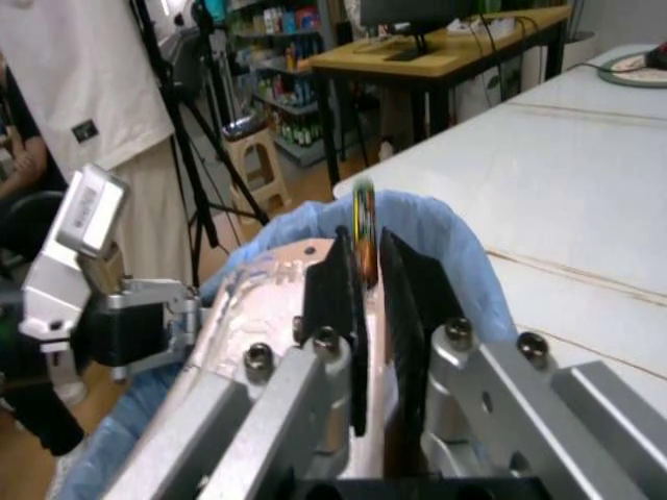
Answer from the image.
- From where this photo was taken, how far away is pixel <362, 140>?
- 96.4 in.
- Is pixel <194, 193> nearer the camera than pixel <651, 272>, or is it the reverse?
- Pixel <651, 272>.
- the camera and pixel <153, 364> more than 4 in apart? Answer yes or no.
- Yes.
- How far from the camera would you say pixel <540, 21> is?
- 53.0 in.
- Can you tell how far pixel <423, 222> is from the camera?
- 7.9 in.
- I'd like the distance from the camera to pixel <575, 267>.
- 12.7 in.
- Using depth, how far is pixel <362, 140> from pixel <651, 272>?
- 88.2 in.
